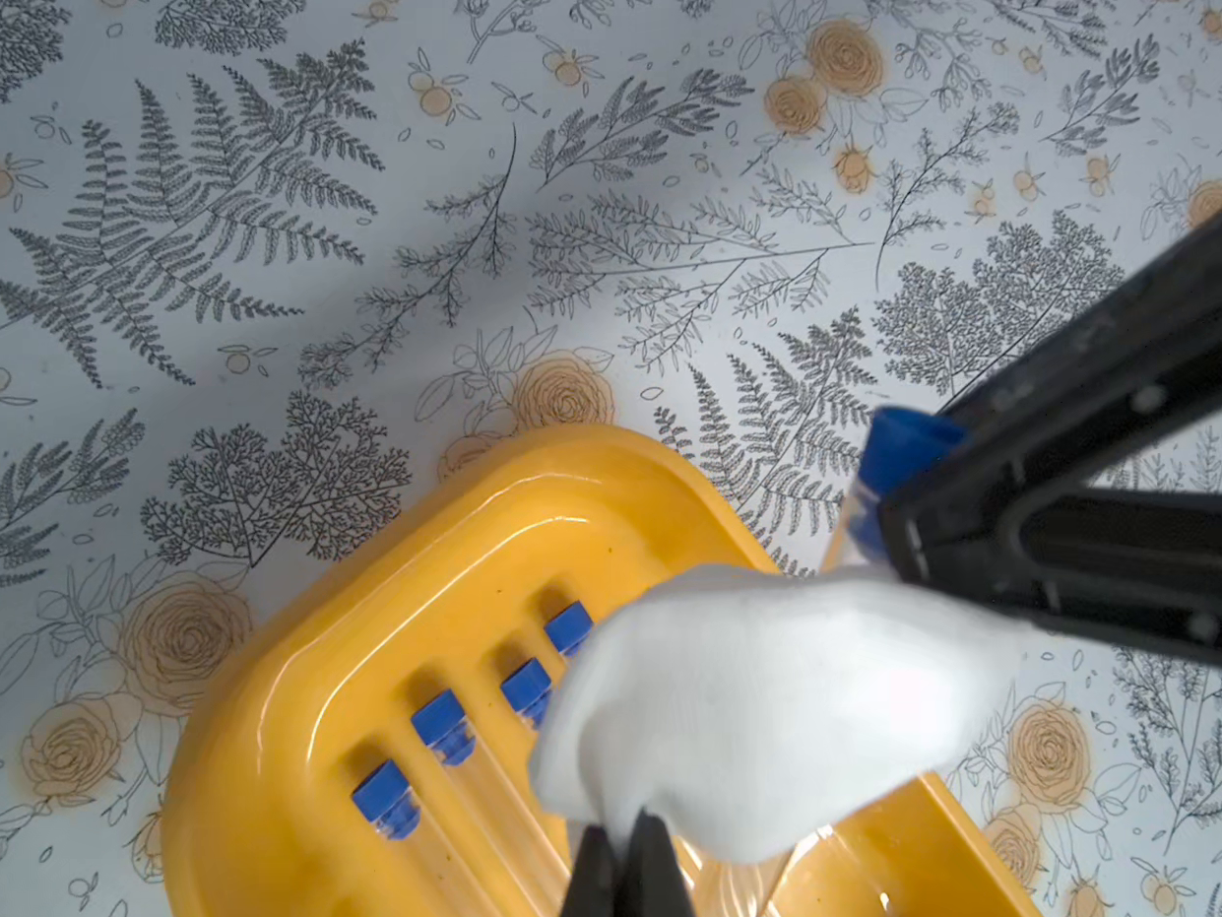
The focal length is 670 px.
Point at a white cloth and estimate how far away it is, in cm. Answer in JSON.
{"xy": [773, 676], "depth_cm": 8.8}
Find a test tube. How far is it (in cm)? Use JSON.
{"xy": [478, 774], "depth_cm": 22.0}
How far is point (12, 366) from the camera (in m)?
0.220
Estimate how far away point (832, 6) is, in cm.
32.0
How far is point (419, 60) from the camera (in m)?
0.271
